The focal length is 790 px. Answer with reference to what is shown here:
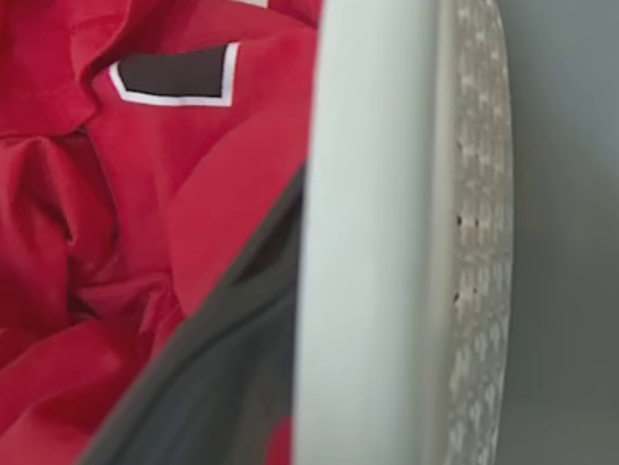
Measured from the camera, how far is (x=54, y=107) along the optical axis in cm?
22.7

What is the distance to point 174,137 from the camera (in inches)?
8.17

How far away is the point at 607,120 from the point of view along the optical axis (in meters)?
0.184

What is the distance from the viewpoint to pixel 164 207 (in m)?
0.210

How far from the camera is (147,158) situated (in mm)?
215

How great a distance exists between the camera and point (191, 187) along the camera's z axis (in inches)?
7.60
